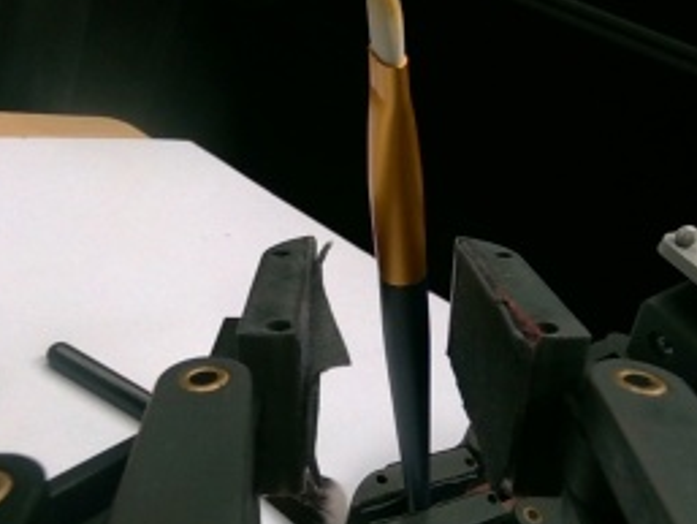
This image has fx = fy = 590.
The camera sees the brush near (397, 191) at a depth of 78 mm.
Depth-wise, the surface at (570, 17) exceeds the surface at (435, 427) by 679 mm.
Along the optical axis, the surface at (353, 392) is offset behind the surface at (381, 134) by 277 mm.
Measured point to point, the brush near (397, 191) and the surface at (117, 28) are 1474 mm apart.
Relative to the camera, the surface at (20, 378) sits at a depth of 251 mm.
